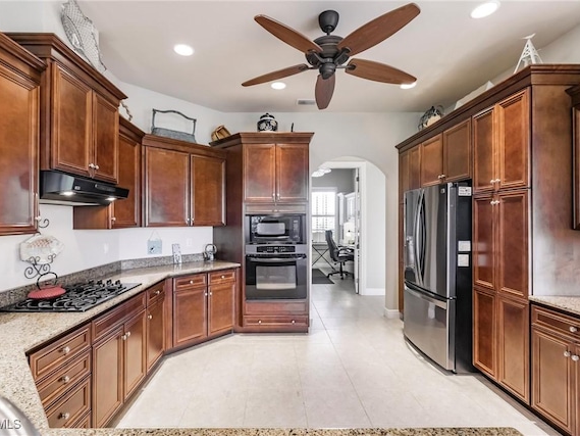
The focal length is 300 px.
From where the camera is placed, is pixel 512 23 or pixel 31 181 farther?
pixel 512 23

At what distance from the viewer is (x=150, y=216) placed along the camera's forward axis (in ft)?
10.5

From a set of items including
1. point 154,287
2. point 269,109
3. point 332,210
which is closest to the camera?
point 154,287

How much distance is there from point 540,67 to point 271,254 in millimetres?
2904

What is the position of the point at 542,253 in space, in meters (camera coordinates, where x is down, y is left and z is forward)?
(0.26, -1.82, 2.26)

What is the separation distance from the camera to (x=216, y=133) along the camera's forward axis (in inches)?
157

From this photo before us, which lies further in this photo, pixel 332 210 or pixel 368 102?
pixel 332 210

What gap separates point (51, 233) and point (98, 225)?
35 cm

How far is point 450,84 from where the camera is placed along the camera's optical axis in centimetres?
352

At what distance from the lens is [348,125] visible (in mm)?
4365

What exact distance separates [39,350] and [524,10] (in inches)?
146

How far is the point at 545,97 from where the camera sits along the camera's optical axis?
2249 mm

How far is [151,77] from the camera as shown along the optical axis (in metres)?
3.18

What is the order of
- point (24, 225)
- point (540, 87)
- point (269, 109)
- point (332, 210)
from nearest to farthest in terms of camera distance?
point (24, 225) → point (540, 87) → point (269, 109) → point (332, 210)

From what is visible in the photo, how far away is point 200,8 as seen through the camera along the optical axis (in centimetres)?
216

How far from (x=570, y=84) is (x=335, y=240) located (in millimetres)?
6772

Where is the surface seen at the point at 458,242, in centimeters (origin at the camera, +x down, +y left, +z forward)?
(22, -152, 280)

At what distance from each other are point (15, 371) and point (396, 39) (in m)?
3.23

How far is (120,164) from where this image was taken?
8.99 feet

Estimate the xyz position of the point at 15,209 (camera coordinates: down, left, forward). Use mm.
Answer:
(-43, 1448, 1514)

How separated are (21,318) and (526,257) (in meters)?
3.30

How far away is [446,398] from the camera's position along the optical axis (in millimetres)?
2450
